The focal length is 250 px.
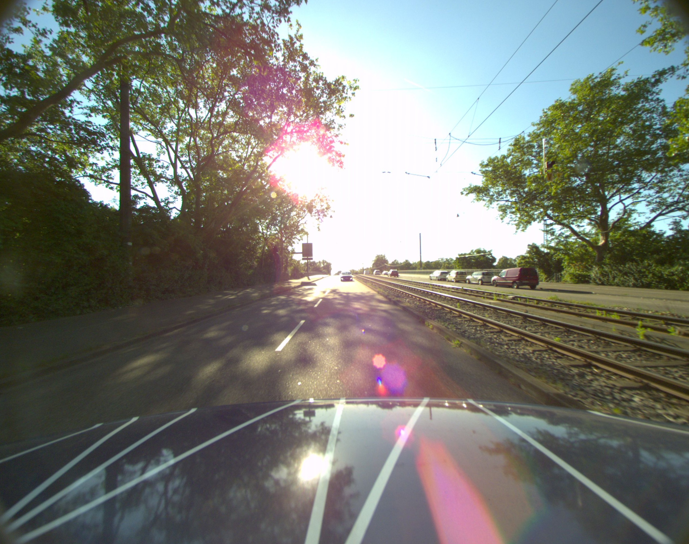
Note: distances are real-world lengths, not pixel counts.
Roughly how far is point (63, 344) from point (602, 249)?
32.1 meters

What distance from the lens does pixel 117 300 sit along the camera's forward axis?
10164 mm

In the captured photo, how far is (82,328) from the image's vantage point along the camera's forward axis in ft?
23.4

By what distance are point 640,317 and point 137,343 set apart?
1400 cm

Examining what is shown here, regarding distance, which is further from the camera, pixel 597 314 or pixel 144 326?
pixel 597 314

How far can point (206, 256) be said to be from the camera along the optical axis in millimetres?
16557

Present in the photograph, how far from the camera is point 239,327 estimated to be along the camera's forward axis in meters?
7.74

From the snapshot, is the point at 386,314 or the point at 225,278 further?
the point at 225,278

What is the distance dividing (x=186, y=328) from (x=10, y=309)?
4.44 m

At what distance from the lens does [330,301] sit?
13.7 meters

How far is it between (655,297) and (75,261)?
85.8 feet

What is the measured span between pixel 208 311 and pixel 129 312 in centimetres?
285

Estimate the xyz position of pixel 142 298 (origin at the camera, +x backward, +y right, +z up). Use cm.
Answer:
(-1137, -934, -123)

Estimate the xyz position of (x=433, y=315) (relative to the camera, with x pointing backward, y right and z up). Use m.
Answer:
(-8.37, 2.97, -1.48)

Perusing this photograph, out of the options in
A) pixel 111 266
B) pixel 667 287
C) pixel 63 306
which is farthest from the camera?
pixel 667 287

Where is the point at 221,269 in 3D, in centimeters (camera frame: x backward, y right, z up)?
(-1869, -930, 18)

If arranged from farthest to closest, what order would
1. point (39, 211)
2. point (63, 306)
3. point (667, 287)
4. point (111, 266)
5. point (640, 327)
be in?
point (667, 287) > point (111, 266) > point (63, 306) > point (39, 211) > point (640, 327)

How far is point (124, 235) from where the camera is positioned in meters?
11.0

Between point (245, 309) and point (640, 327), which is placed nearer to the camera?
point (640, 327)

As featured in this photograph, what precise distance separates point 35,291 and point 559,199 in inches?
1193

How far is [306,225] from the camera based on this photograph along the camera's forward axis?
3978cm

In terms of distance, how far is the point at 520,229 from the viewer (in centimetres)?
2732

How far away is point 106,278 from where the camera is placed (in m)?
9.39
